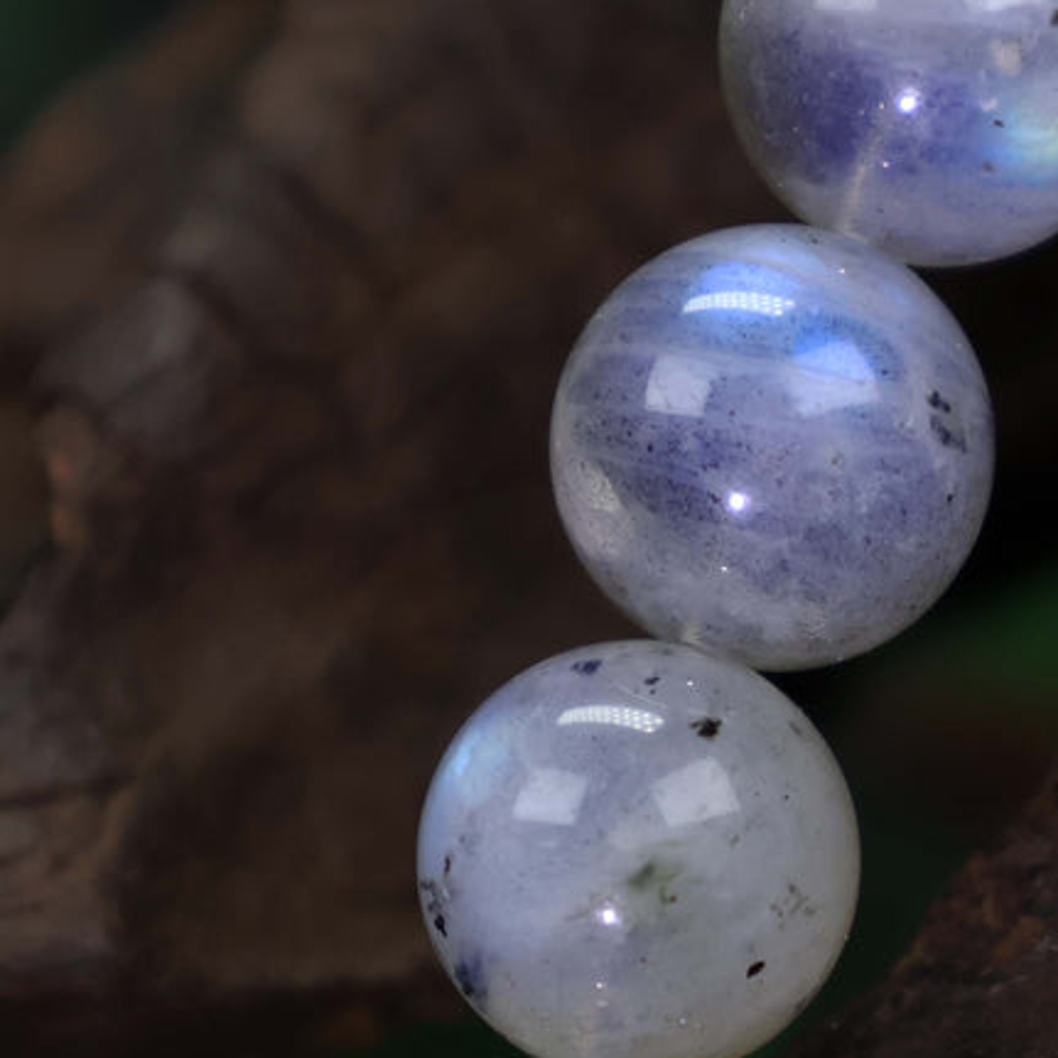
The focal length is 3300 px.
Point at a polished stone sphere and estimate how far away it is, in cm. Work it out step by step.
Location: (774, 447)
Endpoints: (578, 344), (965, 551)
Apparent size = √((965 − 578)² + (551 − 344)²) = 439 px
True size ≈ 1.0 cm
Distance = focal length × true size ÷ apparent size = 3300 × 1.0 ÷ 439 = 7.5 cm
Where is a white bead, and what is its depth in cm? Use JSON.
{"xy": [639, 857], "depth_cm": 7.4}
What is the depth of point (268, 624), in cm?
9.3
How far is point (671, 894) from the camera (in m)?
0.07
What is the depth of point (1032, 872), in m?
0.08
